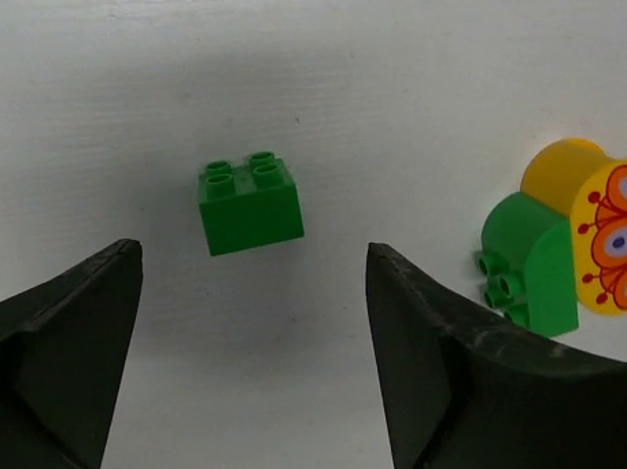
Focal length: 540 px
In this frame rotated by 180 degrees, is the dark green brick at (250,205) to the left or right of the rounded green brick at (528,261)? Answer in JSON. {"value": "right"}
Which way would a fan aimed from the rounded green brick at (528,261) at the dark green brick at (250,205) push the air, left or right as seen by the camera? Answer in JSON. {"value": "left"}
